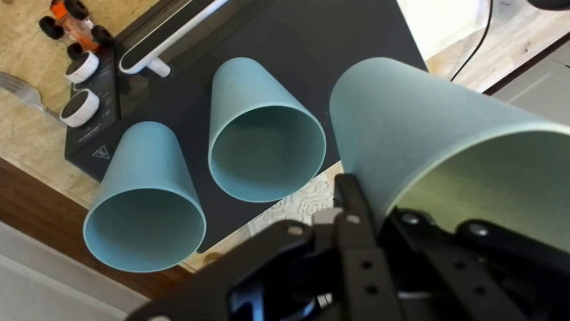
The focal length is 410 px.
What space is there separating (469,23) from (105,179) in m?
0.60

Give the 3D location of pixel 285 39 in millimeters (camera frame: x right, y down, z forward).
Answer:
(0, -115, 390)

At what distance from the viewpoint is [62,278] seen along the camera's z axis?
182.8 cm

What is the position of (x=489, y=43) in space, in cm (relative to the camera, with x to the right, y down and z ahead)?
(34.5, -19.8, 69.3)

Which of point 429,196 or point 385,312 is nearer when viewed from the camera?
point 385,312

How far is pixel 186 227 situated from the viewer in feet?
1.18

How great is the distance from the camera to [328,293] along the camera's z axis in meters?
0.13

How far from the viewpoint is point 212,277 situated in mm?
100

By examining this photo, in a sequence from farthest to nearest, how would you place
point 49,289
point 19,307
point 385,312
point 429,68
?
point 49,289 > point 19,307 > point 429,68 > point 385,312

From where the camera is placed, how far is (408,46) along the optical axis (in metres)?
0.43

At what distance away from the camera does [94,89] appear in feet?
1.51

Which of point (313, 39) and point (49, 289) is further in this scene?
point (49, 289)

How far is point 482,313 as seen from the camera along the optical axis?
0.263 ft

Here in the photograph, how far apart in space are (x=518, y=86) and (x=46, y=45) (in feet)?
6.18

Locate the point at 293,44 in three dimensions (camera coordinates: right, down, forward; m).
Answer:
(0.008, -0.112, 0.395)

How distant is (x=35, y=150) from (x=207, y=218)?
30.6cm

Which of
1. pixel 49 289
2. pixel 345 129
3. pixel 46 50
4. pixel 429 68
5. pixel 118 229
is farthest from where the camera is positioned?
pixel 49 289

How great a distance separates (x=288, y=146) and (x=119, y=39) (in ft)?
0.96

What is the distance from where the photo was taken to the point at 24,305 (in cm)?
160.5

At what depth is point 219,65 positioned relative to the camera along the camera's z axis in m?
0.39

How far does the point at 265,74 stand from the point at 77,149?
0.667ft

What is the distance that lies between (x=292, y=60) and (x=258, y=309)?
32.7cm

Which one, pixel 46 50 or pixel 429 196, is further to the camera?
pixel 46 50
